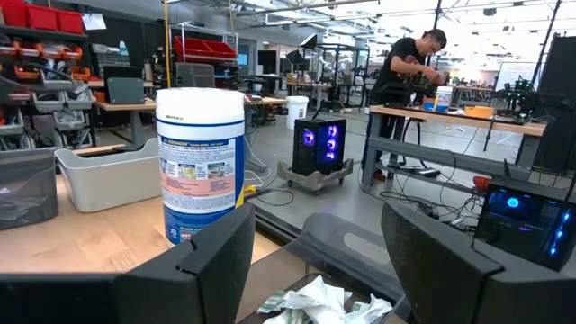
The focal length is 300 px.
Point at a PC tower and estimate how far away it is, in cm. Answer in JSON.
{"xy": [319, 133], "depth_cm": 236.4}
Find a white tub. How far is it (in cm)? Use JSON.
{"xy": [111, 181], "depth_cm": 49.1}
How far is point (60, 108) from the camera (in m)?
2.23
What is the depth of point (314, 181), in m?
2.47
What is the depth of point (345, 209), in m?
2.38
